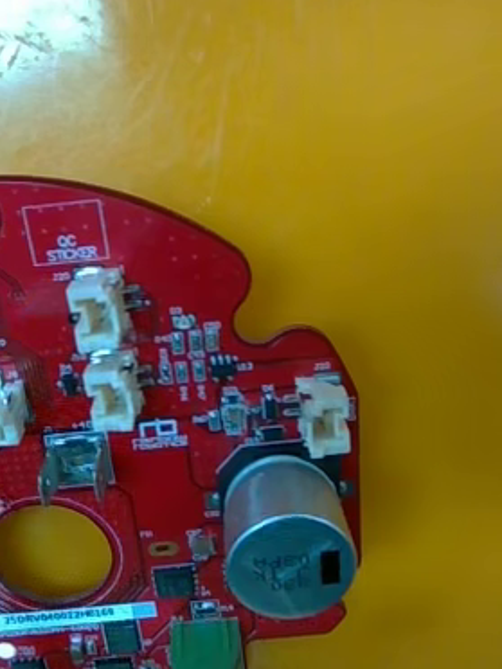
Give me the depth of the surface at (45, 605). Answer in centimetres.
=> 10.4 centimetres.
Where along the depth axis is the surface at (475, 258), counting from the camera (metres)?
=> 0.104 metres.
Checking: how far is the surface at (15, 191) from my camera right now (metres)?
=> 0.083 metres.
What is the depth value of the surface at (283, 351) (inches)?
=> 3.7 inches.
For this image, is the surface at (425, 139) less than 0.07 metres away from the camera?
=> No.
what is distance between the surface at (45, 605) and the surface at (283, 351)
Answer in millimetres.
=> 53 millimetres.
